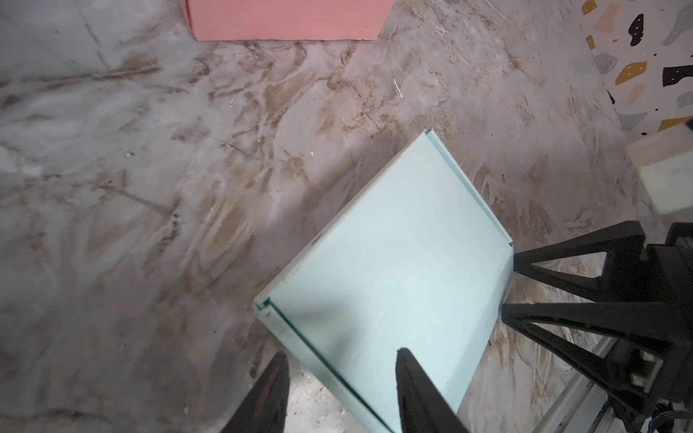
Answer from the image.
Is the gripper going to be short of the box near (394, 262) even after moving 2.6 centimetres in the direction it points? Reply YES or NO.
YES.
To line the hand up with the box, how far left or right, and how far up or down (centimeters)? Round it.
3 right, then 1 up
